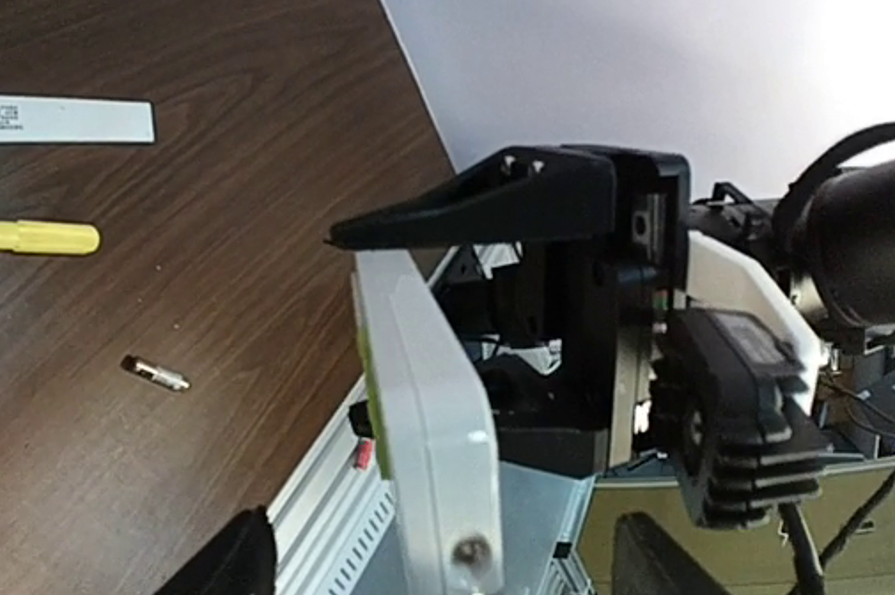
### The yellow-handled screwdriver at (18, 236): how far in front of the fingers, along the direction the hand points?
Counting only the direction the gripper points, the yellow-handled screwdriver at (18, 236) is ahead of the jaw tips by 7.4 inches.

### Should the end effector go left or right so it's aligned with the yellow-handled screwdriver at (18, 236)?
With respect to the fingers, the yellow-handled screwdriver at (18, 236) is located on the left.

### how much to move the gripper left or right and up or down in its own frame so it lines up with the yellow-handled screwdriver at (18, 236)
The sideways and vertical offset from the gripper's axis to the yellow-handled screwdriver at (18, 236) is 9.4 inches left and 1.1 inches down.

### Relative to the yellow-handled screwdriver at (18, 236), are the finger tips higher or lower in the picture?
The finger tips are lower in the picture.

